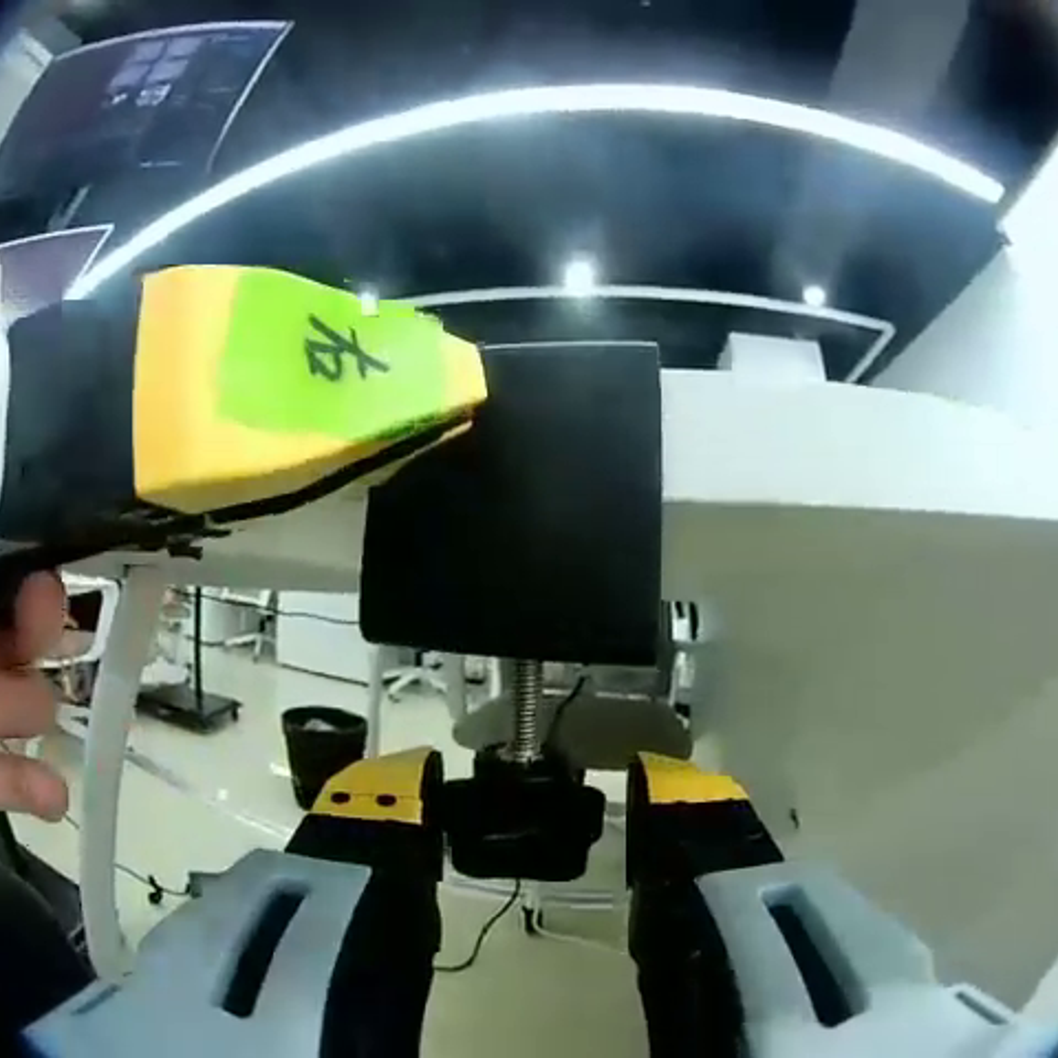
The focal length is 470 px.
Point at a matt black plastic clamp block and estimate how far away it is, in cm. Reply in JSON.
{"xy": [525, 508], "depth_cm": 7.3}
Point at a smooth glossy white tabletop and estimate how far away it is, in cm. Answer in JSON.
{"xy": [873, 441], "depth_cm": 6.9}
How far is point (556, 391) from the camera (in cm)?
7.5
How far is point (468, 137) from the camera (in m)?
1.814
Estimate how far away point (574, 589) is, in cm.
7.1
